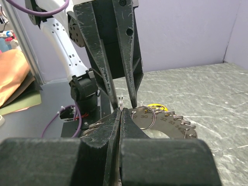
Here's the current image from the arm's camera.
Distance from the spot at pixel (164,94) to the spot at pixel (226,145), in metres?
0.286 metres

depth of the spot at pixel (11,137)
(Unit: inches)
19.0 inches

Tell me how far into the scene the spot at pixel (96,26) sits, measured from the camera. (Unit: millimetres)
168 millimetres

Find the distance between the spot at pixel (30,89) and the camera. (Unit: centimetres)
67.3 centimetres

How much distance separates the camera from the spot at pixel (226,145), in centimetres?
41.9 centimetres

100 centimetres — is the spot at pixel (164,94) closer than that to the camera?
yes

